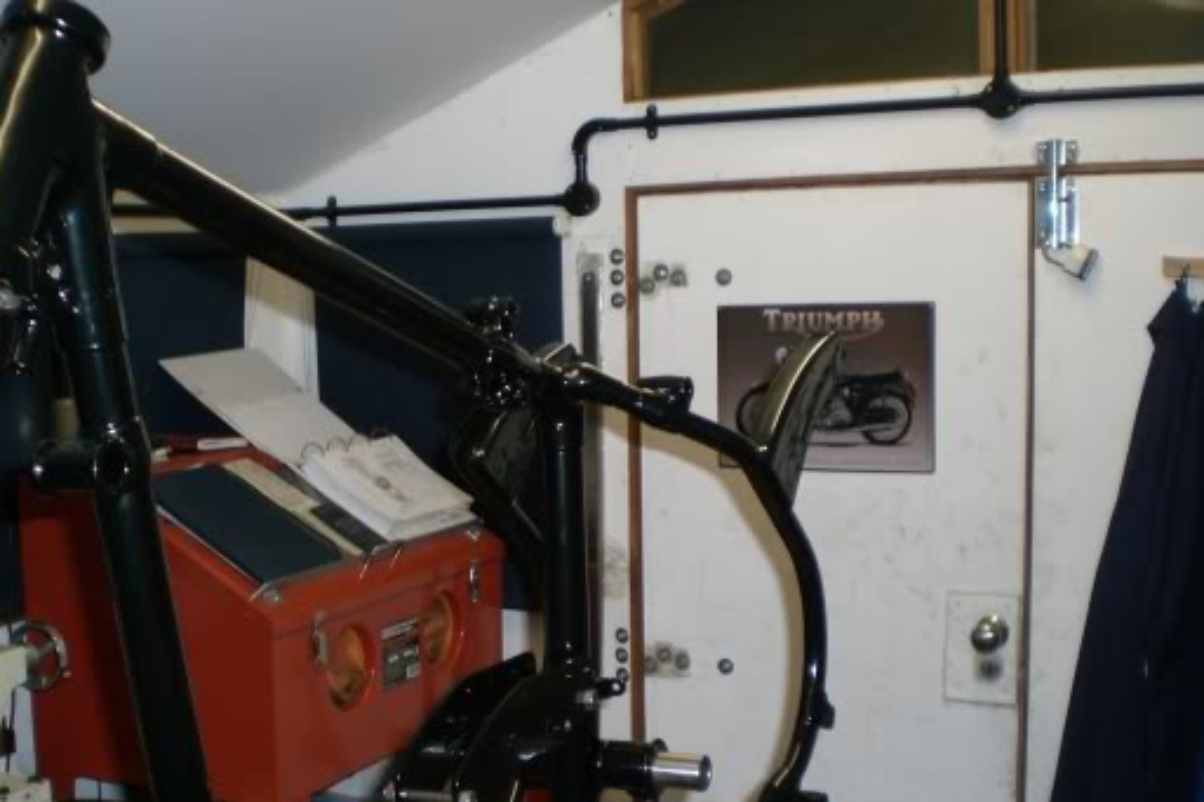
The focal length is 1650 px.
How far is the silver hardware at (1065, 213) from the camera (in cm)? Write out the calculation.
Endpoints: (1049, 138), (1076, 280)
Physical size ~ 23.9 cm
Apparent size = sqrt((1076 - 1049)**2 + (280 - 138)**2) = 145 px
Depth = focal length * physical size / apparent size = 1650 * 23.9 / 145 = 272.0 cm
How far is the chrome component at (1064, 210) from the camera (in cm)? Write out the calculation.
Endpoints: (1048, 139), (1074, 279)
Physical size ~ 23.7 cm
Apparent size = sqrt((1074 - 1048)**2 + (279 - 139)**2) = 142 px
Depth = focal length * physical size / apparent size = 1650 * 23.7 / 142 = 275.4 cm
